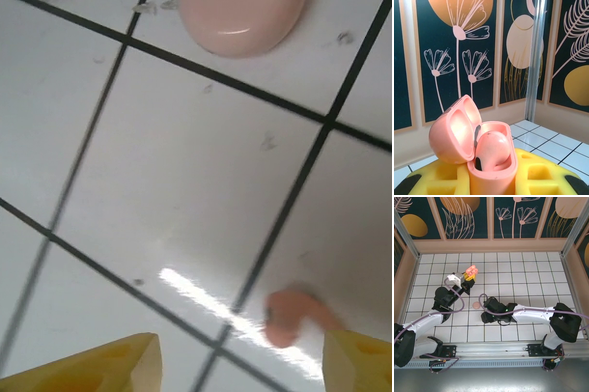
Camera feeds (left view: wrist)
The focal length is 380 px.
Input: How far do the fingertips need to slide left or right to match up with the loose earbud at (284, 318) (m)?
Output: 0.018 right
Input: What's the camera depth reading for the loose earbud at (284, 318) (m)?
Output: 0.148
